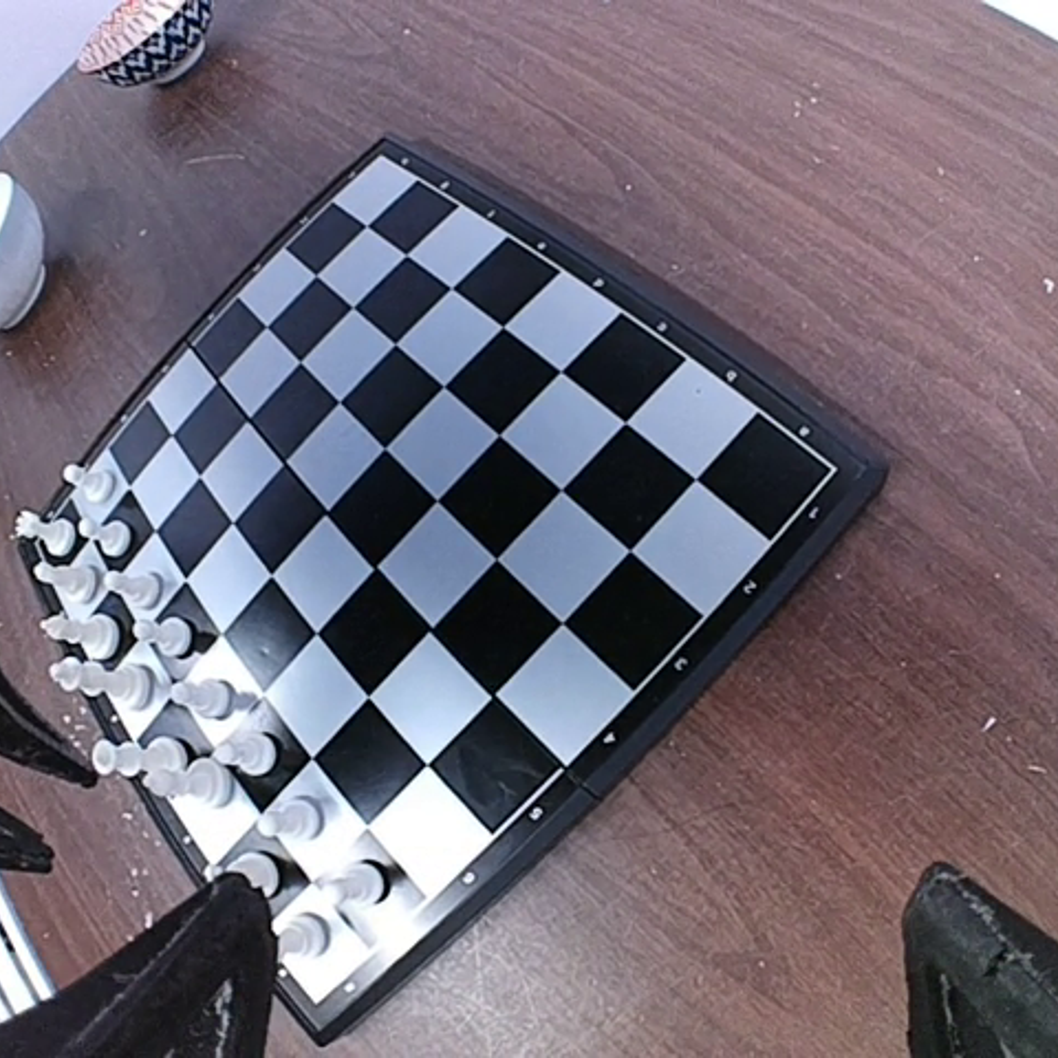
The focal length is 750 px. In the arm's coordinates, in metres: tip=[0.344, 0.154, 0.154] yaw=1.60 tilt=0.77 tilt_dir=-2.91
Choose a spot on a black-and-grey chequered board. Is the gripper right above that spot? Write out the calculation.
Black-and-grey chequered board: pixel (457, 501)
Where the gripper would land: (673, 838)
Gap right in the image ≈ -0.068 m
Gap up in the image ≈ 0.115 m
Image right, in the arm's axes = (cos(yaw), sin(yaw)) = (cos(1.60), sin(1.60)) = (-0.029, 1.000)
Image up, in the arm's axes = (-sin(yaw), cos(yaw)) = (-1.000, -0.029)
Move = gap right × image right + gap up × image up = -0.068 × (-0.029, 1.000) + 0.115 × (-1.000, -0.029) = (-0.113, -0.071) m
New position = tip + move = (0.344, 0.154) + (-0.113, -0.071) = (0.231, 0.083) m
Length of the move = √((-0.113)² + (-0.071)²) = 0.133 m
Lined up (within 0.02 m)? 0.133 ≥ 0.02, so no
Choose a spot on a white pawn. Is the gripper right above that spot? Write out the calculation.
White pawn: pixel (56, 534)
Where the gripper would land: (673, 838)
Gap right in the image ≈ -0.280 m
Gap up in the image ≈ 0.119 m
Image right, in the arm's axes = (cos(yaw), sin(yaw)) = (cos(1.60), sin(1.60)) = (-0.029, 1.000)
Image up, in the arm's axes = (-sin(yaw), cos(yaw)) = (-1.000, -0.029)
Move = gap right × image right + gap up × image up = -0.280 × (-0.029, 1.000) + 0.119 × (-1.000, -0.029) = (-0.111, -0.283) m
New position = tip + move = (0.344, 0.154) + (-0.111, -0.283) = (0.233, -0.129) m
Length of the move = √((-0.111)² + (-0.283)²) = 0.304 m
Lined up (within 0.02 m)? 0.304 ≥ 0.02, so no
